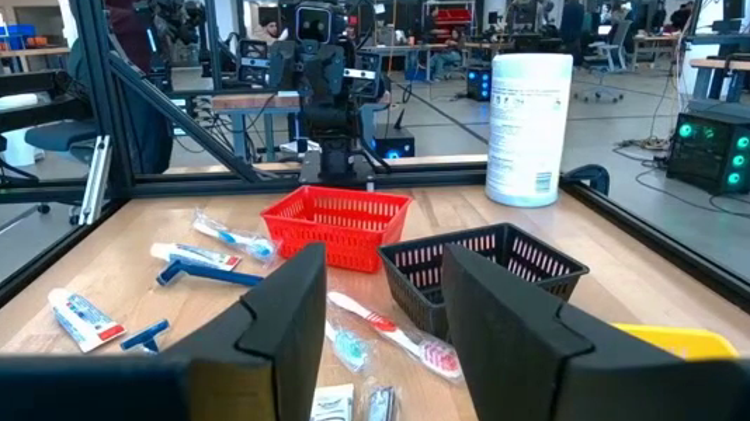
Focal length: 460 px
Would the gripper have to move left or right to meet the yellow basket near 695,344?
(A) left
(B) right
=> B
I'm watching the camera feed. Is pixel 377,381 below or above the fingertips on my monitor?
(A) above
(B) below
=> B
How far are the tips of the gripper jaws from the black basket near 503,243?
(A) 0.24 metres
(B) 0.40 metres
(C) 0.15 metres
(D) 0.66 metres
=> B
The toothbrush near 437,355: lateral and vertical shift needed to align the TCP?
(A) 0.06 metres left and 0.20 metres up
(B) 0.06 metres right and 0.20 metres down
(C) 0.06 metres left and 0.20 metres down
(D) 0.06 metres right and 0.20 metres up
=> B
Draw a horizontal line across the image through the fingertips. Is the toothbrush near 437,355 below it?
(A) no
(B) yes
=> B
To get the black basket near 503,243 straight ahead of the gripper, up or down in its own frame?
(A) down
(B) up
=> A
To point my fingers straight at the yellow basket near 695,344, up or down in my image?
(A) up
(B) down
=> B
